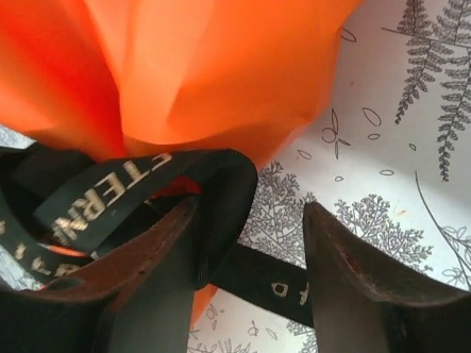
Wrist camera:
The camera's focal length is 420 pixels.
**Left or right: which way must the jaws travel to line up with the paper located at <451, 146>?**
Hmm, right.

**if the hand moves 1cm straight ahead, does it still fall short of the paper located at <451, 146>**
yes

